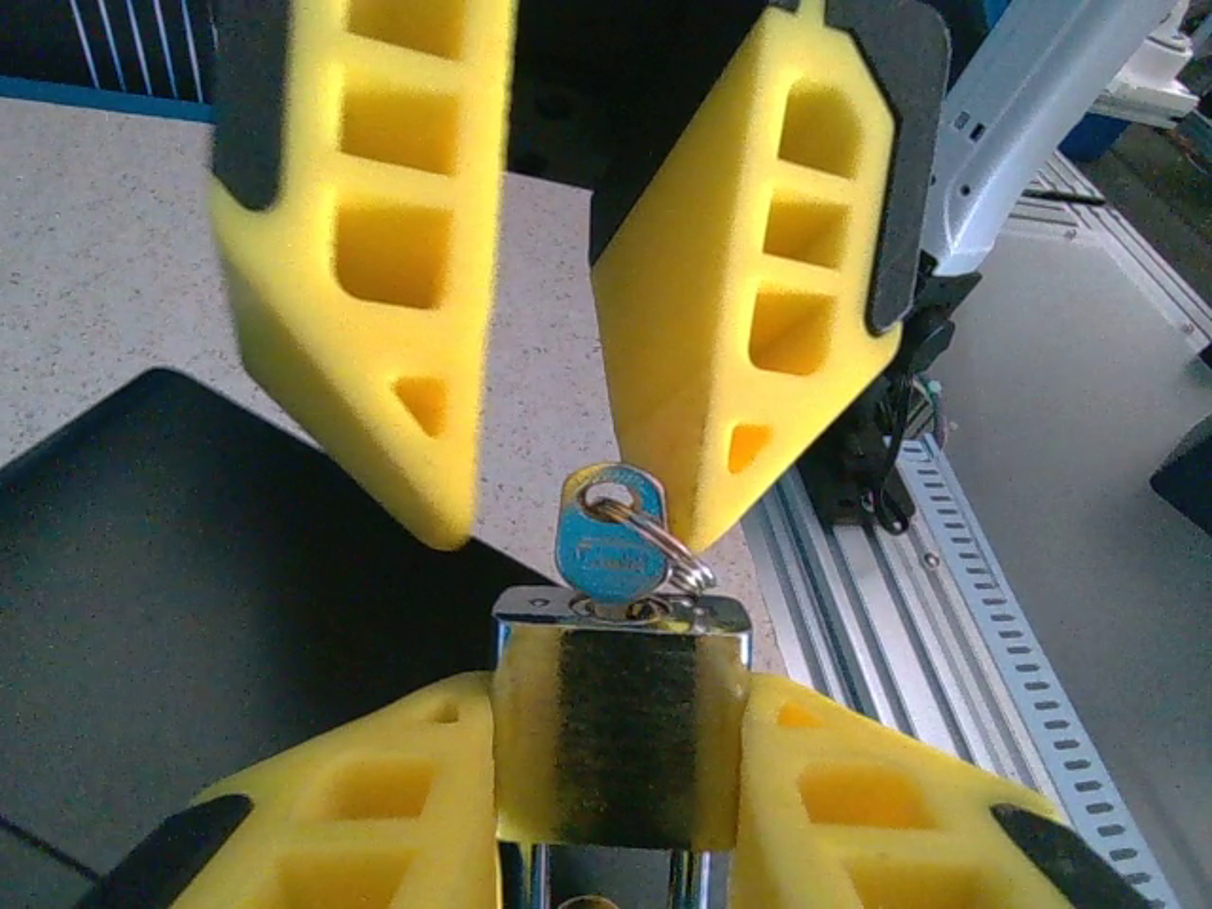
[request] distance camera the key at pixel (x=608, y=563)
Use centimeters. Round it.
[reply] Roughly 8 cm.
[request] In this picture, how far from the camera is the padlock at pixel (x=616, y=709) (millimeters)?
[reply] The camera is 80 mm from the padlock at pixel (x=616, y=709).
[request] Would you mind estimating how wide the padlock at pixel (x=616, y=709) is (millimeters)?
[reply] It's about 27 mm across.
